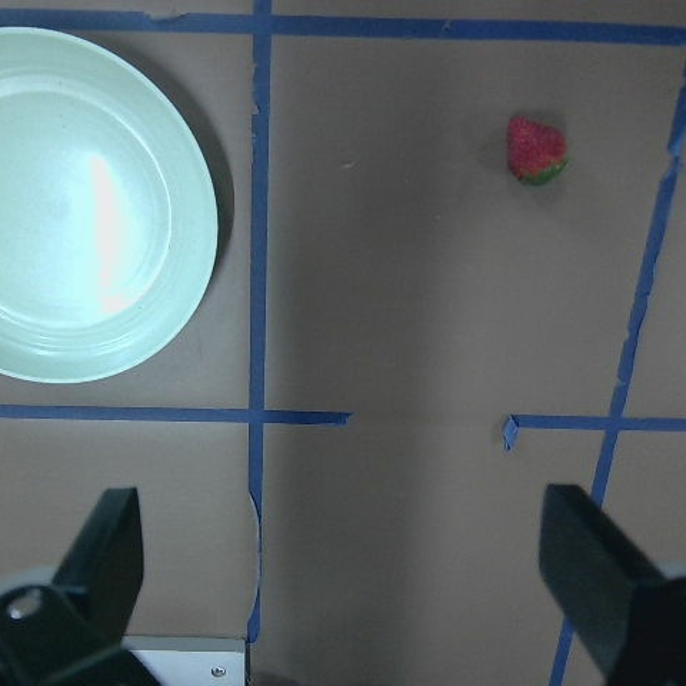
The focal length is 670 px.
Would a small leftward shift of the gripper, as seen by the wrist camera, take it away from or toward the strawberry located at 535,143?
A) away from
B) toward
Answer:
A
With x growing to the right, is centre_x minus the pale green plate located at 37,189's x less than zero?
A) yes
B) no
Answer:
B
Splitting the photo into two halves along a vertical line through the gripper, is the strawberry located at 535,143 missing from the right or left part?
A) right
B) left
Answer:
B
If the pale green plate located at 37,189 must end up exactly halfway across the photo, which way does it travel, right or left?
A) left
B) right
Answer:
B
